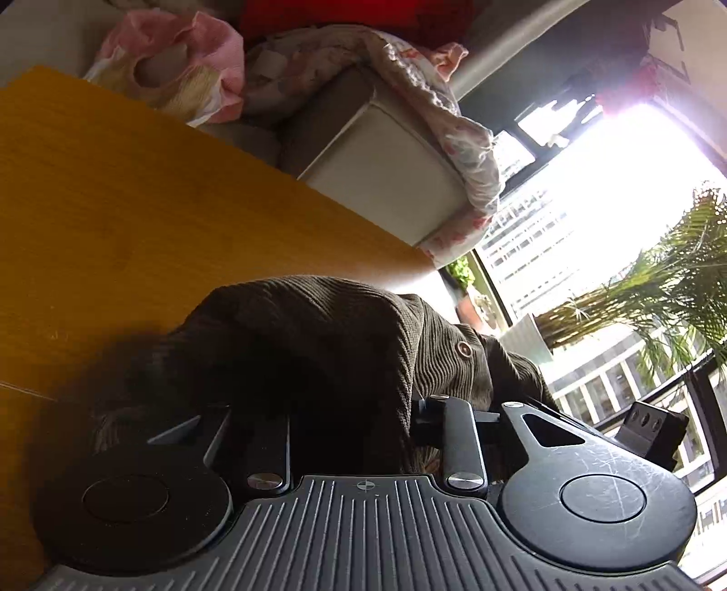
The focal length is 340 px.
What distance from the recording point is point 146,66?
28.6 cm

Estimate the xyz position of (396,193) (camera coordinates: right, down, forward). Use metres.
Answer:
(0.044, -0.151, 0.456)

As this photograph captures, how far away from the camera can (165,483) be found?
0.05m

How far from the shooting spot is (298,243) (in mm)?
294

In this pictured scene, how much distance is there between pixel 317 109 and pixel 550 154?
8.414 ft

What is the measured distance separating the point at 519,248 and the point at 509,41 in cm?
207.1

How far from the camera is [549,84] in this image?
2.671 ft

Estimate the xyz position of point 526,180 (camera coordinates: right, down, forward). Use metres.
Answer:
(1.320, -0.993, 2.436)

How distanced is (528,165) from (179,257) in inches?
114.21

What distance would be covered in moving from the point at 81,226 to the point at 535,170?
290.3 centimetres

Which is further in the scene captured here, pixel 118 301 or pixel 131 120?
pixel 131 120

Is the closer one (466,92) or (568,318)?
(466,92)

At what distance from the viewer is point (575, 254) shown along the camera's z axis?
208.6 cm

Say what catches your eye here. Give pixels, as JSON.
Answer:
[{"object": "metal snap", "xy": [464, 348]}, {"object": "garment", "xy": [318, 345]}]

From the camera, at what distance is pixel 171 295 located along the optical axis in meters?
0.17

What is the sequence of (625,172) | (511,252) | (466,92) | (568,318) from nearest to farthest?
1. (466,92)
2. (568,318)
3. (625,172)
4. (511,252)

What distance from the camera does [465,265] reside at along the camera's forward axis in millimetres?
2342

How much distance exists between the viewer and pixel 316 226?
0.33 m
